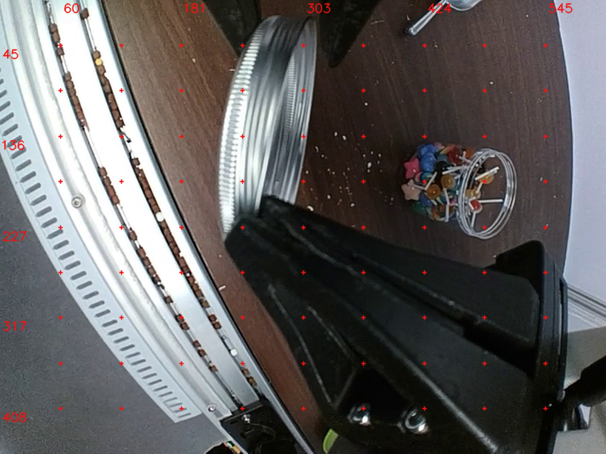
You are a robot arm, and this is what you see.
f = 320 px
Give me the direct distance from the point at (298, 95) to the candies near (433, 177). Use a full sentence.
The segment joining the point at (298, 95) and the candies near (433, 177) has a length of 8.7 in.
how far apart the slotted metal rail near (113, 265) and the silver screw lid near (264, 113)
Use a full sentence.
The actual distance between the slotted metal rail near (113, 265) and the silver screw lid near (264, 113) is close to 9.9 in.
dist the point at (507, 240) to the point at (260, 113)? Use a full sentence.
The distance from the point at (507, 240) to the point at (260, 113) is 20.6 in.
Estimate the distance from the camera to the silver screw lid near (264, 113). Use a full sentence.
Along the camera's viewing axis, the silver screw lid near (264, 113) is 2.7 in out.
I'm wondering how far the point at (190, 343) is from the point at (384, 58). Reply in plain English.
Straight-line distance, the point at (384, 58) to the point at (190, 343): 14.0 in.
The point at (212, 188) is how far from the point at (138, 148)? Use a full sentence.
The point at (138, 148) and the point at (212, 188) sit about 2.9 in from each other.
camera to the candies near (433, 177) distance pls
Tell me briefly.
The depth of the candies near (433, 177) is 11.5 in.
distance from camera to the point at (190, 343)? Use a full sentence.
Seen from the camera, the point at (190, 343) lies at a depth of 11.8 in.
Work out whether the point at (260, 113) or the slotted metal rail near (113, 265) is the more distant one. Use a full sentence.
Between the point at (260, 113) and the slotted metal rail near (113, 265), the object deeper in the scene is the slotted metal rail near (113, 265).
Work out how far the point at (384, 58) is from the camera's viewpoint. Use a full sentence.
From the look of it, the point at (384, 58) is 11.4 in from the camera.
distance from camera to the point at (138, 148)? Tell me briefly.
The depth of the point at (138, 148) is 9.4 in.
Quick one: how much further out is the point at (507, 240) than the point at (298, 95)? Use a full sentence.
The depth offset of the point at (507, 240) relative to the point at (298, 95) is 13.0 in.
